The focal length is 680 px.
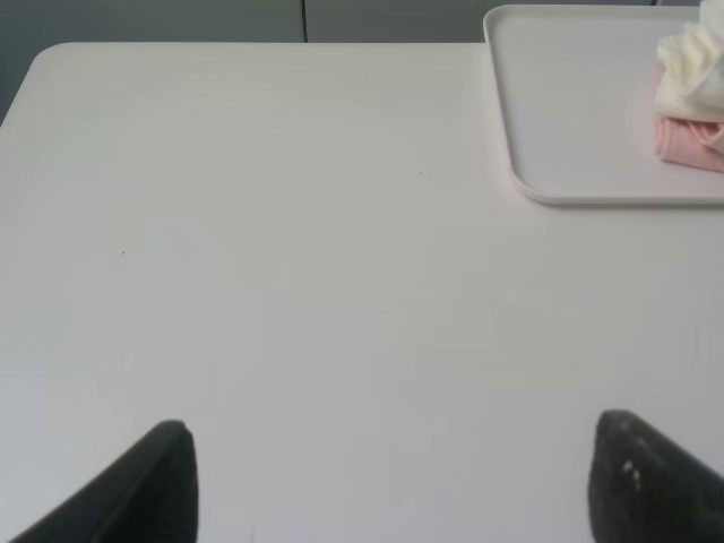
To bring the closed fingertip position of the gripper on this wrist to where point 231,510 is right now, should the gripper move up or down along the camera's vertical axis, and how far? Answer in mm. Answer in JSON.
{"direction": "down", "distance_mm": 99}

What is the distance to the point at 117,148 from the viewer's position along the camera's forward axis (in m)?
0.559

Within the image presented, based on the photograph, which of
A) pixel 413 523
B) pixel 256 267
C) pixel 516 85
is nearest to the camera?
pixel 413 523

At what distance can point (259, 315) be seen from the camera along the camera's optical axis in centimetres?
46.2

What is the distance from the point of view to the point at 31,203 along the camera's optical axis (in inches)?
20.41

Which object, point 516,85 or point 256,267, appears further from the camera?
point 516,85

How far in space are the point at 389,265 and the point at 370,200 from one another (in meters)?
0.067

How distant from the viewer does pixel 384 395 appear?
426mm

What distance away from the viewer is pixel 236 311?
0.463 meters

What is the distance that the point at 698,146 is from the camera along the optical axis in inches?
21.36

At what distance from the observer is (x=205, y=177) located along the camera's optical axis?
54.2 centimetres

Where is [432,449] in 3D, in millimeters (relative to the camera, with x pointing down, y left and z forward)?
(102, -38, 403)

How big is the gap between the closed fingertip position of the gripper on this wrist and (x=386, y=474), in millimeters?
282

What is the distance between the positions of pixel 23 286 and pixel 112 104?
198 millimetres

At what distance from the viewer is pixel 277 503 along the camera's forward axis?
382mm

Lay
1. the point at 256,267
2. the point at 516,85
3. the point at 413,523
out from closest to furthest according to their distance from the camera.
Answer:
1. the point at 413,523
2. the point at 256,267
3. the point at 516,85

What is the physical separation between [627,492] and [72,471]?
35.8cm

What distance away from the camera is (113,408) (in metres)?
0.415

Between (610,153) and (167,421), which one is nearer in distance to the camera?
(167,421)

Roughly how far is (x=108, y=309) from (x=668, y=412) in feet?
1.192

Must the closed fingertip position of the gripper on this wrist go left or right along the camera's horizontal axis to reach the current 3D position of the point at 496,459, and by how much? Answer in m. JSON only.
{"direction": "right", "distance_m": 0.071}

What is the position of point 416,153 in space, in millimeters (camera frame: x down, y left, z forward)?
(-101, -40, 569)

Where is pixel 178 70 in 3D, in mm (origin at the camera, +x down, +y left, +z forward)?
(-185, 172, 626)

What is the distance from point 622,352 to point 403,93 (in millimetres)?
303

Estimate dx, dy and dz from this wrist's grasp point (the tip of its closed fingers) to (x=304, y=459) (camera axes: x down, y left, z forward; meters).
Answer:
(0.077, 0.040, 0.275)

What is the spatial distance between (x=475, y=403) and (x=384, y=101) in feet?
0.996
